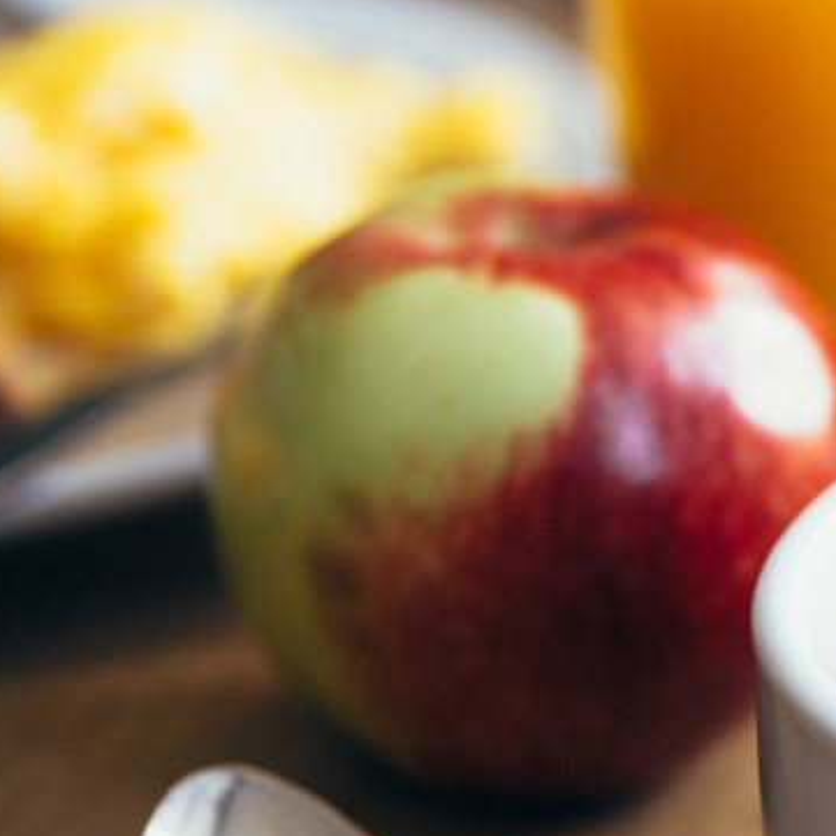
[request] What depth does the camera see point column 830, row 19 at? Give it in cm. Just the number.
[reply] 50.8
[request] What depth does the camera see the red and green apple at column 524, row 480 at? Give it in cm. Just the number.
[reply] 42.4
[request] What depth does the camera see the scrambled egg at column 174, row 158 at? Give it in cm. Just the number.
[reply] 55.3
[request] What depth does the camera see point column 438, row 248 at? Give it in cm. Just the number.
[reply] 43.6
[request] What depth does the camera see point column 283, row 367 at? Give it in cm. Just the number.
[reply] 43.5
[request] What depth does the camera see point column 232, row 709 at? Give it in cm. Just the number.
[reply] 46.4
